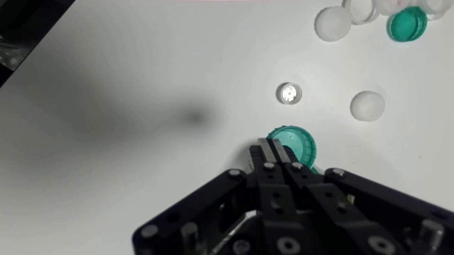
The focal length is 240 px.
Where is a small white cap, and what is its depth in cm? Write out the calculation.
Location: (333, 21)
Edge pixels: (315, 27), (350, 20)
Span in pixels = √((350 - 315)² + (27 - 20)²) = 36 px
Physical span ≈ 4.5 cm
Depth = focal length · physical span / span in pixels = 240 · 4.5 / 36 = 30.0 cm
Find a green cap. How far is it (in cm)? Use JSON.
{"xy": [407, 23], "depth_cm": 30.2}
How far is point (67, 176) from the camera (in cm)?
30.5
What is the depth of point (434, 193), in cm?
35.6
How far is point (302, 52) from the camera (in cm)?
30.0
